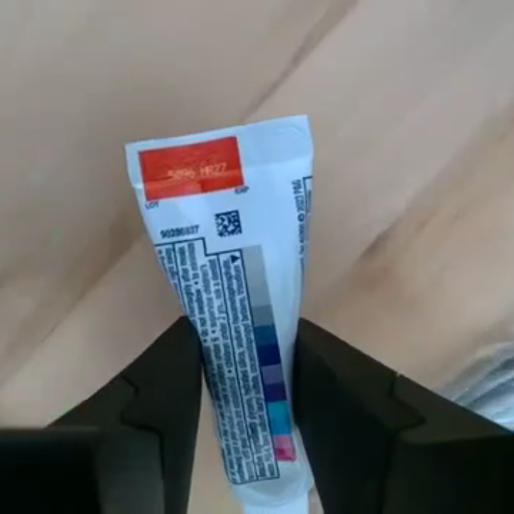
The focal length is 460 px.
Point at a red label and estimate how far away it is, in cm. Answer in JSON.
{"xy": [194, 169], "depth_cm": 8.7}
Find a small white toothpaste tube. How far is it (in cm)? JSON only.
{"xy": [220, 180], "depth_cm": 8.7}
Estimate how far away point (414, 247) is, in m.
0.13
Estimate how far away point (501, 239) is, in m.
0.13
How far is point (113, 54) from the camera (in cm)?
10.6
